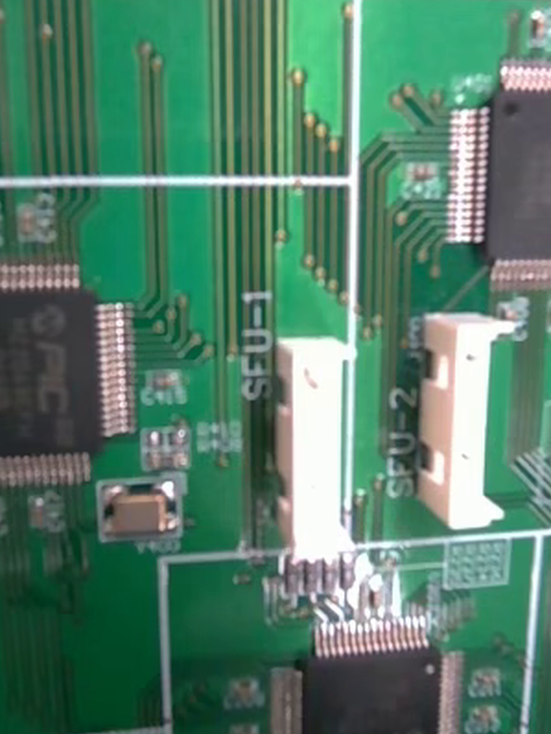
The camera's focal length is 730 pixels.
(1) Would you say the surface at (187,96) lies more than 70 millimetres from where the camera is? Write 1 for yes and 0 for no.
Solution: 0
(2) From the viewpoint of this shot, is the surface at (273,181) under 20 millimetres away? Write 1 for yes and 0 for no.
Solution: 0
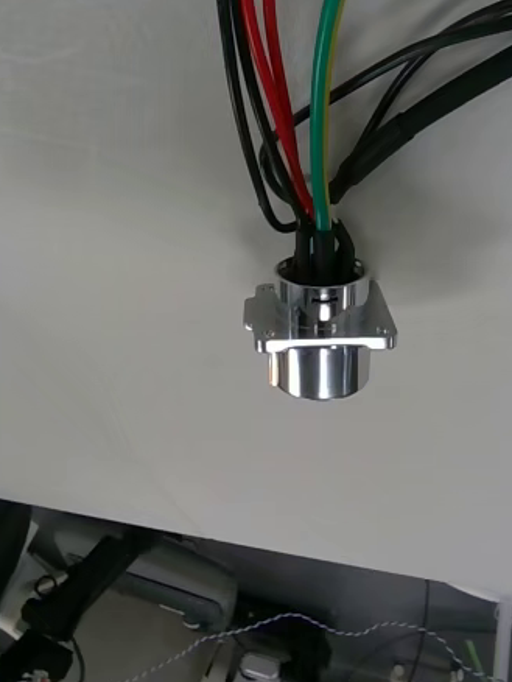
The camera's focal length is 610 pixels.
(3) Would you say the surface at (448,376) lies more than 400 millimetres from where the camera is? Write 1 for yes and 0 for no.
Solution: 0
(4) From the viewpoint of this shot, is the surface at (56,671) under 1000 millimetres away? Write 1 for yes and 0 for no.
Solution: 1
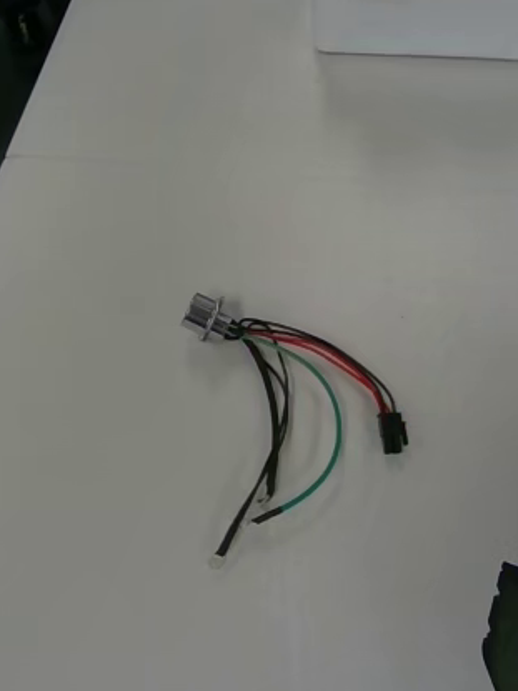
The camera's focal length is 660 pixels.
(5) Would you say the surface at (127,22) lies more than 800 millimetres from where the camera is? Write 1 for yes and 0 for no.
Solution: 0
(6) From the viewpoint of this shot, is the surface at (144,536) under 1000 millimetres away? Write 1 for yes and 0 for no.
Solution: 1
